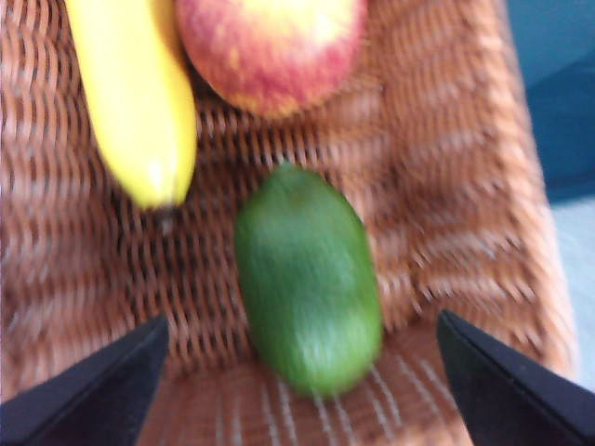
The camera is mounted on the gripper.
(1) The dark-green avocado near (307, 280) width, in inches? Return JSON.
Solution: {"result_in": 2.0}
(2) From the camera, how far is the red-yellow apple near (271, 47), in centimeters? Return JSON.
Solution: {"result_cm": 14.0}
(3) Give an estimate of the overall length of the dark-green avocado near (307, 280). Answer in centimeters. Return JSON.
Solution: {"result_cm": 8.8}
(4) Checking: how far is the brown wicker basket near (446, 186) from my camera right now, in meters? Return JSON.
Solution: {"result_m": 0.178}
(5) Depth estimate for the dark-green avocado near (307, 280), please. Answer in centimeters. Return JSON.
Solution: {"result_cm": 14.3}
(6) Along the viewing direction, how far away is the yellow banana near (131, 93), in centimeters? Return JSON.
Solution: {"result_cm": 15.3}
